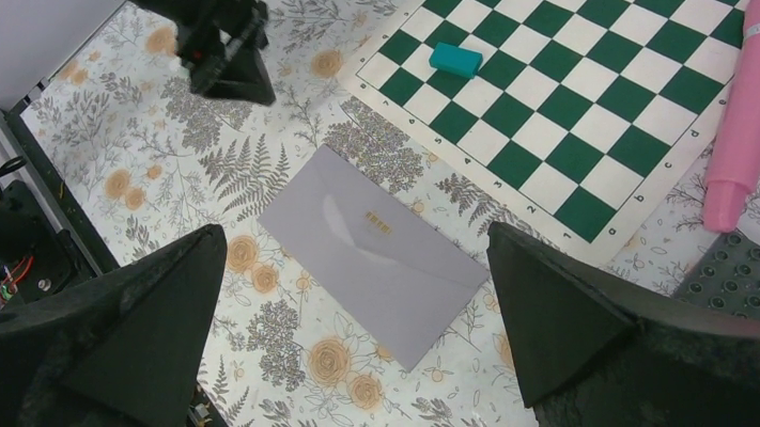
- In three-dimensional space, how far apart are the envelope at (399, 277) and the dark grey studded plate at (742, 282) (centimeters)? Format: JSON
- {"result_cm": 26.1}
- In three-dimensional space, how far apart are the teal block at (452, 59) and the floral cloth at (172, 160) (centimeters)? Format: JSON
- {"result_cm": 35.2}
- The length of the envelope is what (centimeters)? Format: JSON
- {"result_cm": 21.8}
